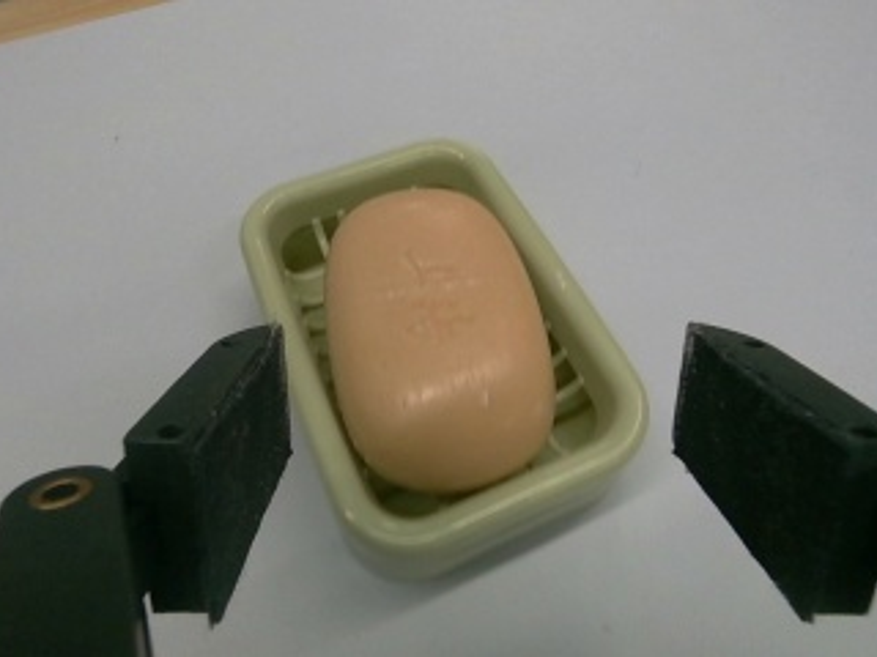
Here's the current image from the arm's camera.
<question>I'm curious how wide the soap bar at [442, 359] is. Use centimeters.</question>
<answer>About 5.4cm across.</answer>
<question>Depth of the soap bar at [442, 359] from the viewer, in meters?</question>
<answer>0.143m from the camera.</answer>
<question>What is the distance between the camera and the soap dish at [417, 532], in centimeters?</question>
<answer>13.4cm, roughly.</answer>
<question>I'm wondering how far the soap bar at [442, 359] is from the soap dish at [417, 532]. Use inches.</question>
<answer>Close to 1.6in.</answer>
